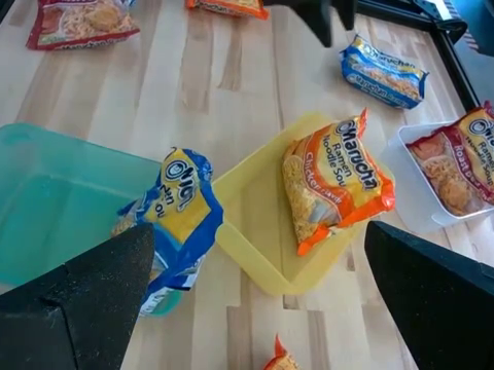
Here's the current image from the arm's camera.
From the fingertips, the distance to the green tray near (32, 206) comes to 293 mm.
The distance separating the yellow tray near (254, 256) from the fingertips is 214 mm.
